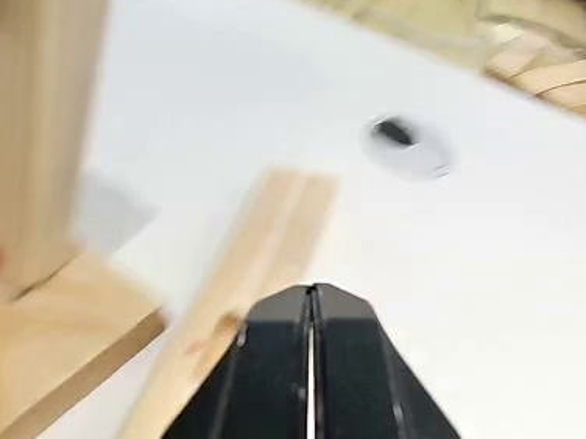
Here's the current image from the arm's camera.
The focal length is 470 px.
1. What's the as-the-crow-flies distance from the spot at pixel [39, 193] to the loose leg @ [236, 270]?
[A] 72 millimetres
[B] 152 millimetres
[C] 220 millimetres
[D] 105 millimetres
[A] 72 millimetres
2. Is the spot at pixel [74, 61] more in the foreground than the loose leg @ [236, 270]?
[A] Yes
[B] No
[A] Yes
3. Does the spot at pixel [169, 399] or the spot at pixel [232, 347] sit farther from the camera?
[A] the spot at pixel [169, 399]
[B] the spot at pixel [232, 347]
[A] the spot at pixel [169, 399]
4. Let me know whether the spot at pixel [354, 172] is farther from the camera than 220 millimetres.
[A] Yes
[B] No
[A] Yes
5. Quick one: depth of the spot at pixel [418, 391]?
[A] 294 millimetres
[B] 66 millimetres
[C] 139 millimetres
[B] 66 millimetres
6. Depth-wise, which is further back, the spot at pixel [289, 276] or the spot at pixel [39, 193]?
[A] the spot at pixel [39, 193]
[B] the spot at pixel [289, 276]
[B] the spot at pixel [289, 276]
